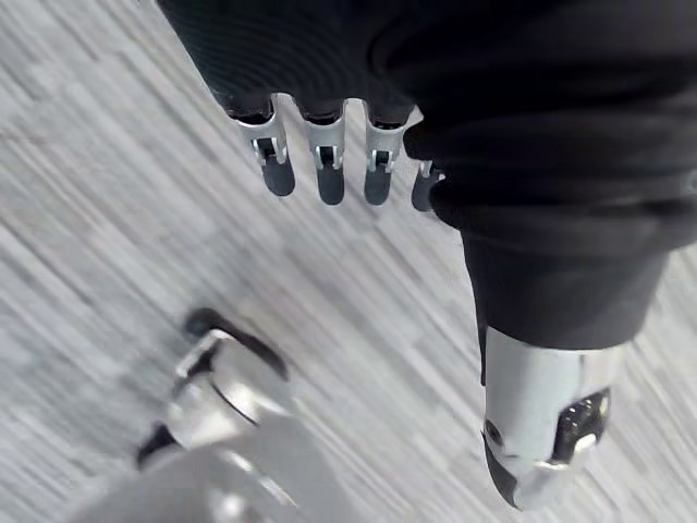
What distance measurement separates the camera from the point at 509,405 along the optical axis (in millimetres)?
87

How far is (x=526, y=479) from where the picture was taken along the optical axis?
10.3cm

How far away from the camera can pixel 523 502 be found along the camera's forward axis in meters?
0.110

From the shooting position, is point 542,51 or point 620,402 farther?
point 620,402

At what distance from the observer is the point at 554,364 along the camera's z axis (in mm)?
74

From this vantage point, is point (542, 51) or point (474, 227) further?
point (474, 227)

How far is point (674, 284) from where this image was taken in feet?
2.287

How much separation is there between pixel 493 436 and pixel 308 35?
0.387 feet

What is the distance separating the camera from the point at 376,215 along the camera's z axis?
564mm

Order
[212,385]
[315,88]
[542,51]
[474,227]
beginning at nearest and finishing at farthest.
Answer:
[542,51], [474,227], [315,88], [212,385]

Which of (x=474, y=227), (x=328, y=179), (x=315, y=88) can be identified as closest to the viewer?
(x=474, y=227)

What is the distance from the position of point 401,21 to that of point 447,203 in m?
0.034

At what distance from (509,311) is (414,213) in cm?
52.1

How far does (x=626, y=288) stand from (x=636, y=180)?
0.023 metres

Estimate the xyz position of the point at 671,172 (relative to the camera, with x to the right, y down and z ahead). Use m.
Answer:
(0.050, -0.016, 0.051)

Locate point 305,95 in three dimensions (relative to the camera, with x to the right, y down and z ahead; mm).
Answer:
(-15, -50, 91)

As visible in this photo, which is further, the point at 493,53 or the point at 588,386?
the point at 588,386

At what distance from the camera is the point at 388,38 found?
0.204 ft

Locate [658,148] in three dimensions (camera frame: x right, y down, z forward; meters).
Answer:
(0.045, -0.019, 0.048)

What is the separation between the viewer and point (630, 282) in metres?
0.062

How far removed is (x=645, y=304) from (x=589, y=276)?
20 mm

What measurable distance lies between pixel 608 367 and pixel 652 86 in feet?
0.196

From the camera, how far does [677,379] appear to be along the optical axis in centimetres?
71.8
